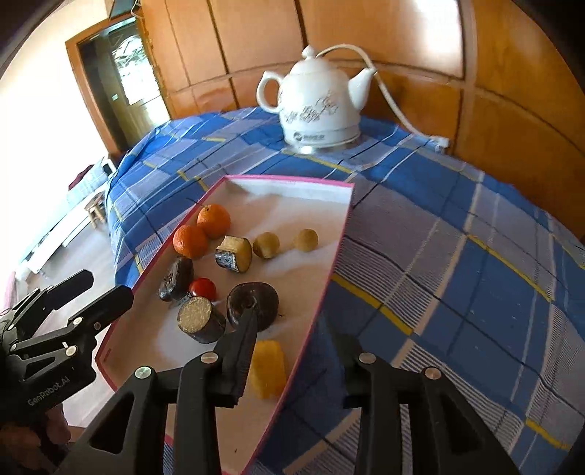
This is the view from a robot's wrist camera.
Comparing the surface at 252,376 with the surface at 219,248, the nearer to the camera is the surface at 252,376.
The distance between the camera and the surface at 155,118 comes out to 302 cm.
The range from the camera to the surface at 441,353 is 14 cm.
